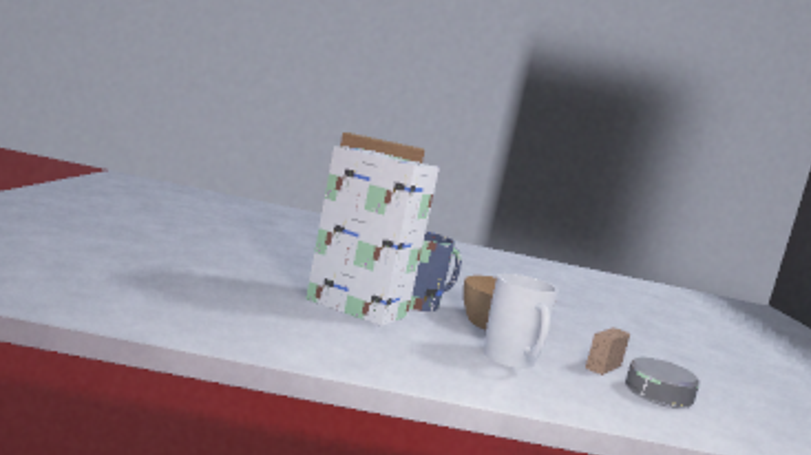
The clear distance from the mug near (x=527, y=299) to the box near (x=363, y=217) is 12.3 centimetres.
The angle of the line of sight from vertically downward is 81 degrees.
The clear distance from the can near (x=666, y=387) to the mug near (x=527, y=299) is 11.2 centimetres.
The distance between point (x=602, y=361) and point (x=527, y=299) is 14.9 centimetres.
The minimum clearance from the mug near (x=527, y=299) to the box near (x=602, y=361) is 6.8 centimetres.
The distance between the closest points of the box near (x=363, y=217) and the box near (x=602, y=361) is 25.1 centimetres.
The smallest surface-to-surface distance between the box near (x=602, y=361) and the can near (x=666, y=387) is 2.8 centimetres.
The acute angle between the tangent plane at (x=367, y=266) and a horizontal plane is 90 degrees.
